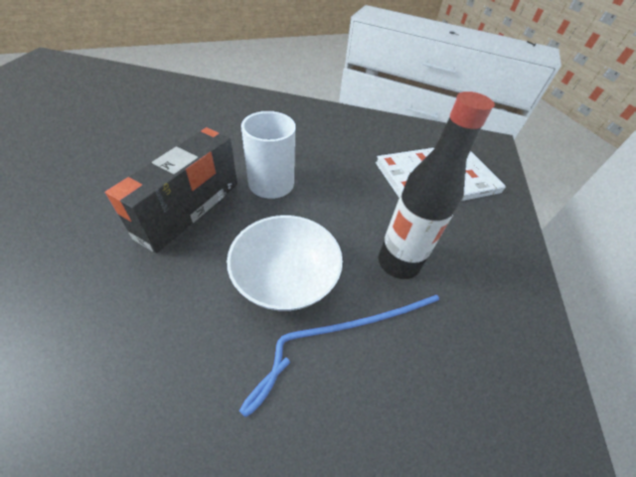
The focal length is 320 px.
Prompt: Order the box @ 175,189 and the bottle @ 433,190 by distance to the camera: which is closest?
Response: The bottle is nearer the lens.

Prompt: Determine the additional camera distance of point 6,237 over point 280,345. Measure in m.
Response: That's about 0.069 m.

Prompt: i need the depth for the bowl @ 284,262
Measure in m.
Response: I'd say 0.423 m.

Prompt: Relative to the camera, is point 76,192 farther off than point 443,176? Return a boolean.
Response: True

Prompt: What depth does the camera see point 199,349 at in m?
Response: 0.348 m or so.

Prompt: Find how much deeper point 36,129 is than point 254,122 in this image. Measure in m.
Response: Around 0.096 m, I think.

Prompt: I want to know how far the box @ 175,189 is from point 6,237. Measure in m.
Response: ~0.238 m

